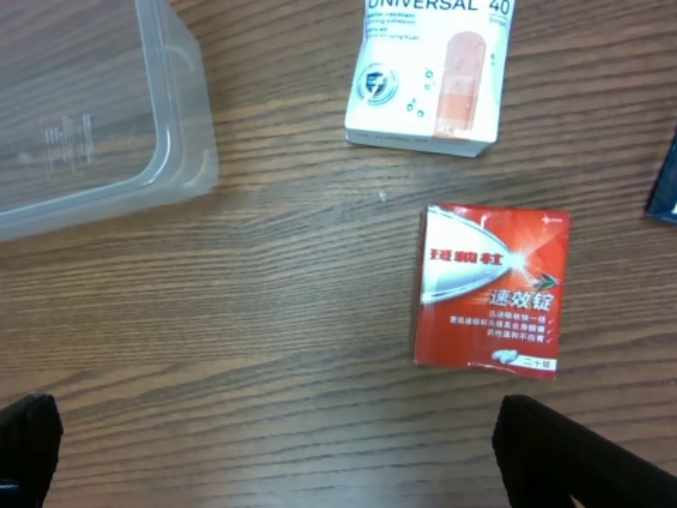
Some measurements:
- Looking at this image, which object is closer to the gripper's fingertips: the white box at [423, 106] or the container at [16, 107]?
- The white box.
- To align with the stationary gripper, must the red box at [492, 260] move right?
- No.
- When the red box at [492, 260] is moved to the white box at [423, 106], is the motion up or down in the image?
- Up.
